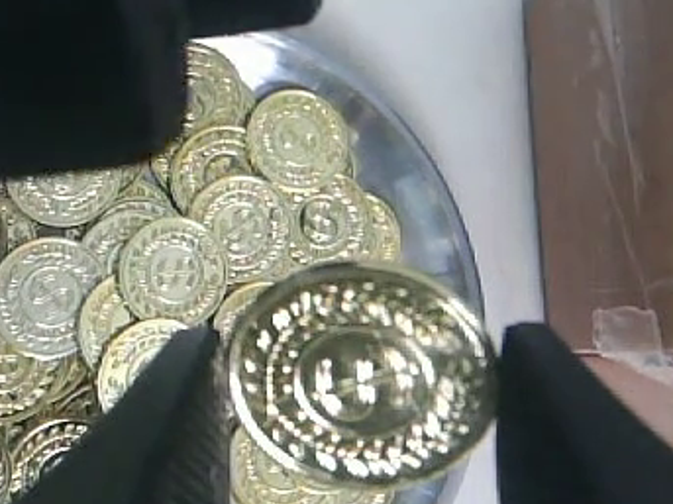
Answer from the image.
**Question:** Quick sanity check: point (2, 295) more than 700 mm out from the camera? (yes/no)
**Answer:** no

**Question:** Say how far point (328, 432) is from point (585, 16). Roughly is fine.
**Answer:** It's about 24 cm.

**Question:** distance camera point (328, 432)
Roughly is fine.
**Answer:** The camera is 12 cm from point (328, 432).

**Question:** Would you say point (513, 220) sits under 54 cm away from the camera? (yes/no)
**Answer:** yes

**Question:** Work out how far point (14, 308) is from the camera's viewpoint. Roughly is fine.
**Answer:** Close to 28 cm.

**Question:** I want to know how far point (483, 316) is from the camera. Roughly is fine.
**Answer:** Around 33 cm.

